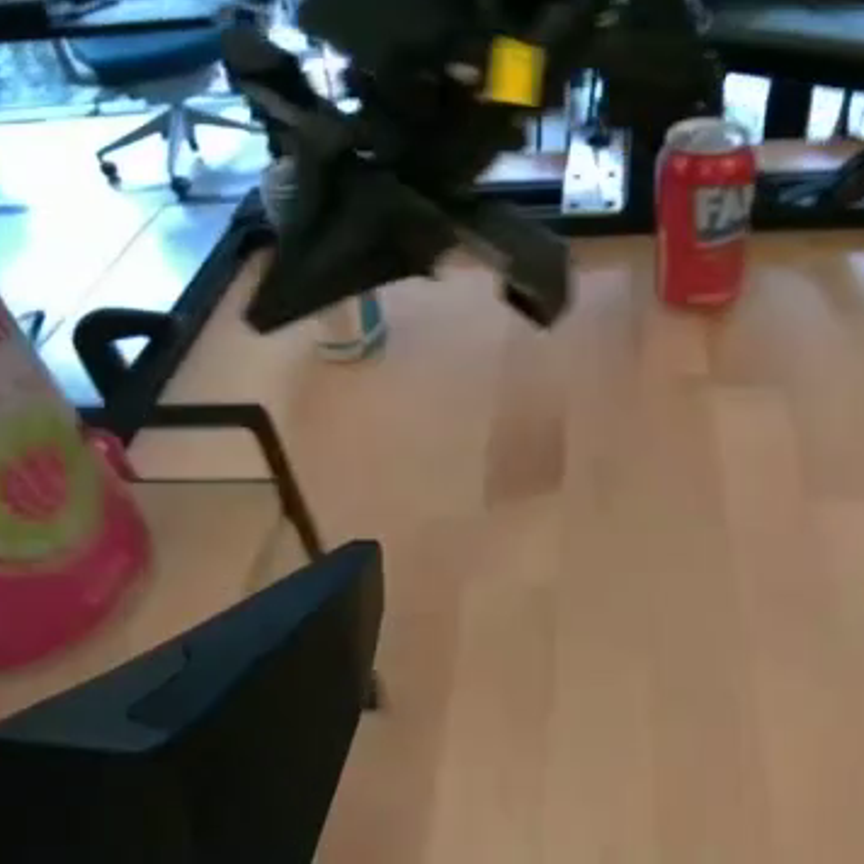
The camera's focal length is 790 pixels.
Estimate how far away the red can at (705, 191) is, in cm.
53.7
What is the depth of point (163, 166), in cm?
308.3
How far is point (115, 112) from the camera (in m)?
3.299
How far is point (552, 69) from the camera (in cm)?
30.6
